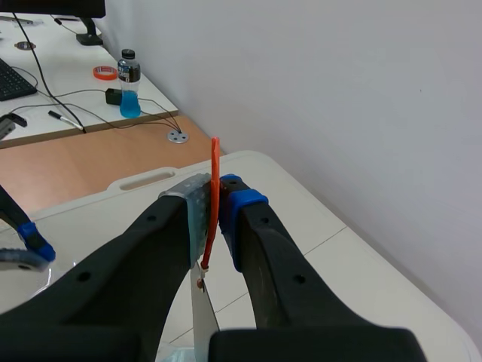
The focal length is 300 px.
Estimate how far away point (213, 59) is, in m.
0.901
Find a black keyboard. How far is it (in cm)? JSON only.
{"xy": [13, 87], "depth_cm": 96.3}
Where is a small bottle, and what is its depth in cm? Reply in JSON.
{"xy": [128, 65], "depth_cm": 89.9}
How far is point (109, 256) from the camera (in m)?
0.070
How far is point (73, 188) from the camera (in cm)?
74.9
